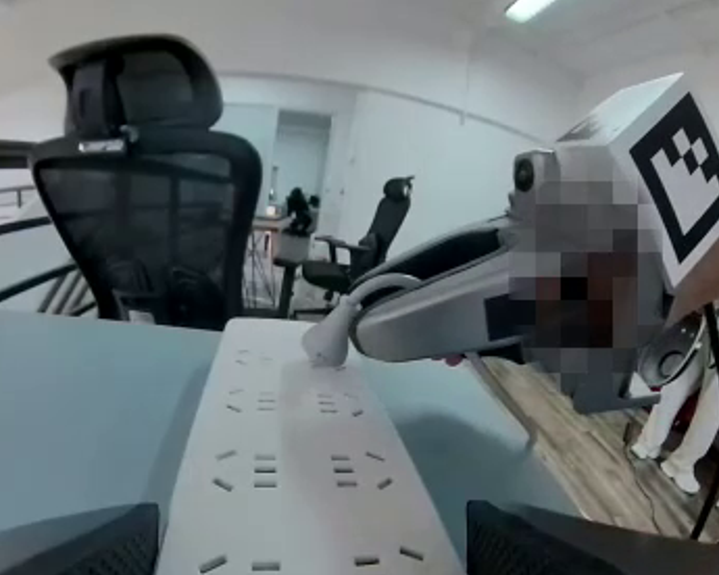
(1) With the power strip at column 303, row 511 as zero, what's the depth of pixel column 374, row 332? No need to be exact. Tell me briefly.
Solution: 0.06 m farther.
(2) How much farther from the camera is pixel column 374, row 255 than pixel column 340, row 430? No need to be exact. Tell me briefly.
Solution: About 1.99 m.
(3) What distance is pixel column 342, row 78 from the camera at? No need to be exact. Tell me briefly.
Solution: Estimated at 3.10 m.
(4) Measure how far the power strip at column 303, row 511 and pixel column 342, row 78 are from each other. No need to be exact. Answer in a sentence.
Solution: The distance is about 3.78 m.
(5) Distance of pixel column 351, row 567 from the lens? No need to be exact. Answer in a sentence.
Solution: That's 0.07 m.
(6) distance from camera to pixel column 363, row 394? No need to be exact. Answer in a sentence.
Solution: It's about 0.13 m away.
